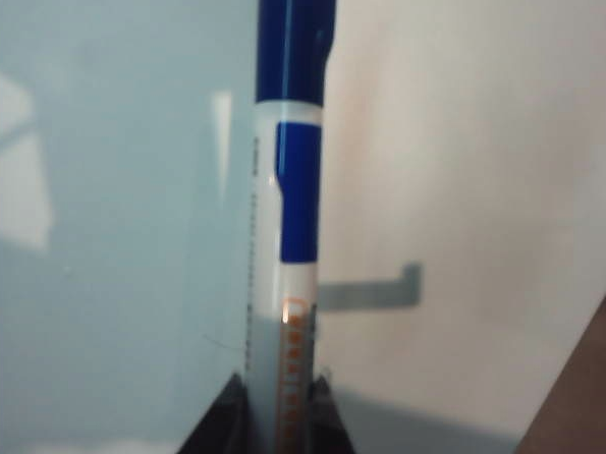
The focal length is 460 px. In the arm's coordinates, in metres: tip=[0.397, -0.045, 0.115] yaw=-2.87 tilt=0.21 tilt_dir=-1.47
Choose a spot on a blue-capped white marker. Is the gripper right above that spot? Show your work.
Blue-capped white marker: pixel (288, 201)
Spot straight below the gripper: (276, 395)
Gap right in the picture: about 0.002 m
Gap up in the picture: about 0.042 m
Picture right, in the arm's axes = (cos(yaw), sin(yaw)) = (cos(-2.87), sin(-2.87)) = (-0.963, -0.268)
Picture up, in the arm's axes = (-sin(yaw), cos(yaw)) = (0.268, -0.963)
Move = gap right * picture right + gap up * picture up = 0.002 * (-0.963, -0.268) + 0.042 * (0.268, -0.963) = (0.009, -0.041) m
Goal = tip + move = (0.397, -0.045) + (0.009, -0.041) = (0.406, -0.086) m
Distance to move = sqrt(0.009^2 + (-0.041)^2) = 0.042 m
Lined up (within 0.02 m)? 0.042 >= 0.02, so no
